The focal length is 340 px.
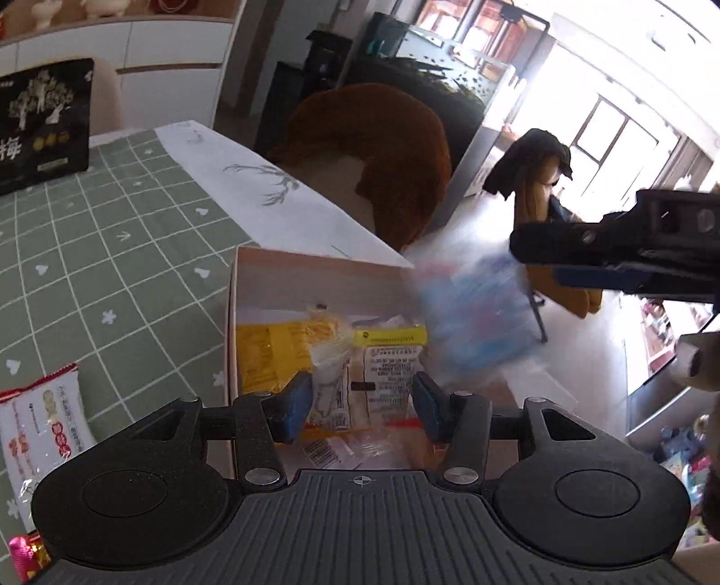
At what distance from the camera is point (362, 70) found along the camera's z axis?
1.81 meters

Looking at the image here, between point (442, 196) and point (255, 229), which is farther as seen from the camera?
point (442, 196)

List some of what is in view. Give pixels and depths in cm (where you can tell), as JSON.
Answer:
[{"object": "black bag", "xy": [43, 126]}, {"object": "pink box", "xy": [315, 279], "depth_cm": 26.4}, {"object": "blue packet", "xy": [473, 315]}, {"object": "clear bun packet", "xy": [369, 383]}]

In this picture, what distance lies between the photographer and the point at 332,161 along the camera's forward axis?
899mm

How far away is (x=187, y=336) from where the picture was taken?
234 millimetres

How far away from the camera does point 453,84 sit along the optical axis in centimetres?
168.2

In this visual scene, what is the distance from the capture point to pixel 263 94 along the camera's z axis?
2523mm

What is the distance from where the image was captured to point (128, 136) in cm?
39.7

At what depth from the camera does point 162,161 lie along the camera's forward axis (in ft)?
1.26

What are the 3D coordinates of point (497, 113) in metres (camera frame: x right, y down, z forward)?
(0.801, -1.072, 1.641)

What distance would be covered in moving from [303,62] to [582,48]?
132.67 inches

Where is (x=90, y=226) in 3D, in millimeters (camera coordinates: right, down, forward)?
(-281, -74, 263)

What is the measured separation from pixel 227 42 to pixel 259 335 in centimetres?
131.5

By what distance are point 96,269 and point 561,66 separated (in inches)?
196.28

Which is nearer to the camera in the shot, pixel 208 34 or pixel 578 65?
pixel 208 34

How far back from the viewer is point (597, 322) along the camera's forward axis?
8.197ft

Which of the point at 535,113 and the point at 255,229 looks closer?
the point at 255,229

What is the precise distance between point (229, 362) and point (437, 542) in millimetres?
159
